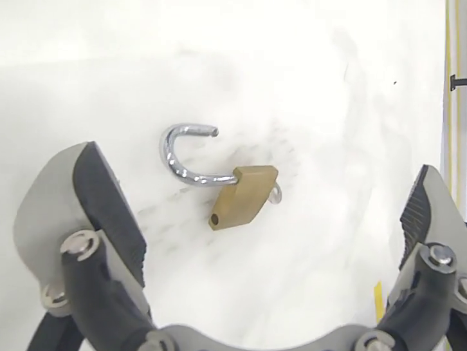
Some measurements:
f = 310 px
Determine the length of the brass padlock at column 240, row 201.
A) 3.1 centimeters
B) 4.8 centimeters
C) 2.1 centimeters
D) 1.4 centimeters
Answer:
B
